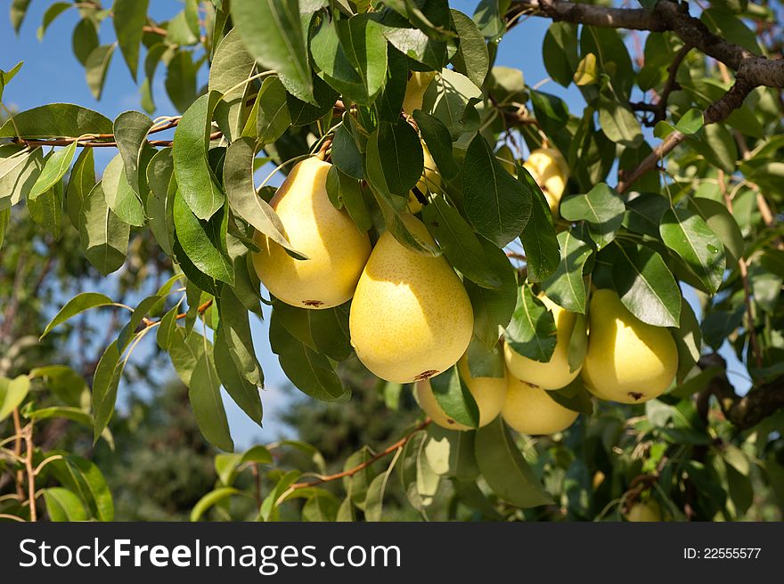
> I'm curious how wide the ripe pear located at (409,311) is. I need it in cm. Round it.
7 cm
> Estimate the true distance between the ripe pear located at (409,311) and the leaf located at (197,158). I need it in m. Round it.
0.16 m
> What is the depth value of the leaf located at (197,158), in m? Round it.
0.67 m
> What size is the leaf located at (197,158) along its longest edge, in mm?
68 mm
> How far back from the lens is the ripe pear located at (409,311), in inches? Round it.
28 in
